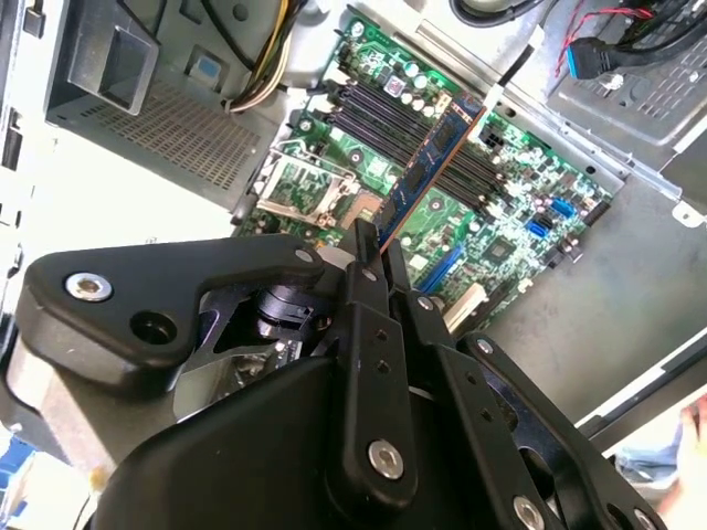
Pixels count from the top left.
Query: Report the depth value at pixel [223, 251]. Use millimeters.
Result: 96 millimetres
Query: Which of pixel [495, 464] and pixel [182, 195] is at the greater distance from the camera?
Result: Pixel [182, 195]
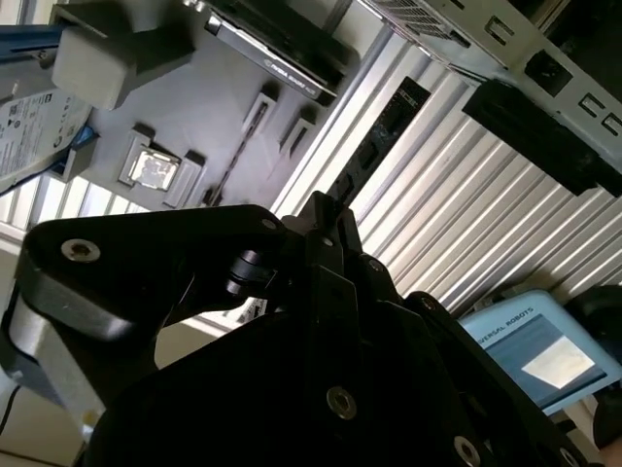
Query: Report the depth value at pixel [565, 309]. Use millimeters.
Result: 410 millimetres
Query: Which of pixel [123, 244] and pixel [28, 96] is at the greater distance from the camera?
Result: Pixel [28, 96]
